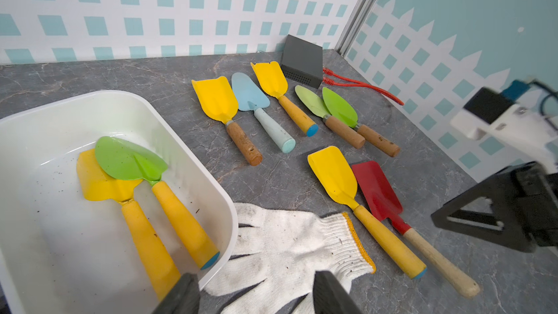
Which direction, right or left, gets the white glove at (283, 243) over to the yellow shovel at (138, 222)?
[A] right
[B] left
[B] left
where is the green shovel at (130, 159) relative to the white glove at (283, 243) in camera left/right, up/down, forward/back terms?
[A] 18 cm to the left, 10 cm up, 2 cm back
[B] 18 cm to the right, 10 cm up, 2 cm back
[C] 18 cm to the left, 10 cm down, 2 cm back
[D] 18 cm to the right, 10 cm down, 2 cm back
[A] 18 cm to the left, 10 cm up, 2 cm back
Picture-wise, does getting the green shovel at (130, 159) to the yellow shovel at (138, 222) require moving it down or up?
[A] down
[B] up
[A] down
